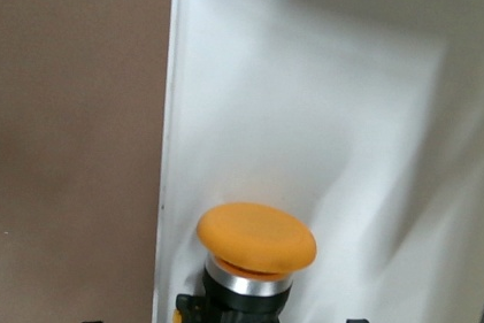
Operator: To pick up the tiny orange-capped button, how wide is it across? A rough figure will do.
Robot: 4 cm.
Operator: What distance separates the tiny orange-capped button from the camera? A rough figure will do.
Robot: 13 cm.
